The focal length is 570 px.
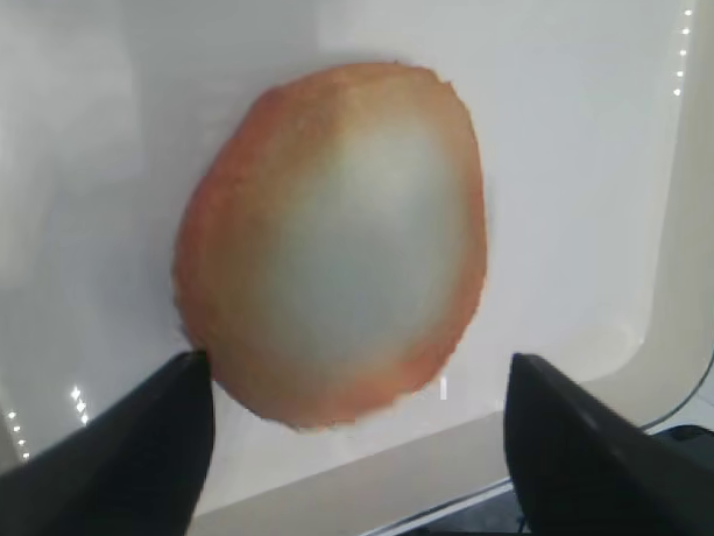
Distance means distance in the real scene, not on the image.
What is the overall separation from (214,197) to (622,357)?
0.611 ft

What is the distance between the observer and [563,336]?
223 millimetres

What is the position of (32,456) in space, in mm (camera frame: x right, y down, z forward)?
(-88, 51, 159)

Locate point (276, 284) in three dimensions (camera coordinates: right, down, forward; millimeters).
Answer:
(-20, 4, 139)

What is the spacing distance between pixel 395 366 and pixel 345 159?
59mm

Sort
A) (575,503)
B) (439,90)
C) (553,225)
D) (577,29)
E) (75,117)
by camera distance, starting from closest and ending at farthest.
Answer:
(575,503), (75,117), (439,90), (577,29), (553,225)

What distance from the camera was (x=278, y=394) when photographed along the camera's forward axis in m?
0.148

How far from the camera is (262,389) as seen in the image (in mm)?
146

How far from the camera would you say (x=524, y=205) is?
193 mm

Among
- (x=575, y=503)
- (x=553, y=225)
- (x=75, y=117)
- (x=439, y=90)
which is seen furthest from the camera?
(x=553, y=225)

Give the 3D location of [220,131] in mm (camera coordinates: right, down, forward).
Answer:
(-35, -35, 146)

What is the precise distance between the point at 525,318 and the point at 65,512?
0.175 m

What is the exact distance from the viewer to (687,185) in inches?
8.29

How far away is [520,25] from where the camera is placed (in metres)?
0.167

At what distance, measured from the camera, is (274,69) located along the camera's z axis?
145 mm

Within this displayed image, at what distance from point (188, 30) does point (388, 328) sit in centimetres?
8.9

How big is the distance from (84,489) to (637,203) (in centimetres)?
20.3

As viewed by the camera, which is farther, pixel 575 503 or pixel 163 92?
pixel 163 92

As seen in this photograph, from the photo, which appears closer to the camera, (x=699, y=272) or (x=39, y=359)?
(x=39, y=359)

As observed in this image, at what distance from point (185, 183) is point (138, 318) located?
4.0 cm

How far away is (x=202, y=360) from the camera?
11.4 cm

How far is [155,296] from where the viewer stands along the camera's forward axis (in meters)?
0.156

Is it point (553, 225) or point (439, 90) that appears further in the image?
point (553, 225)
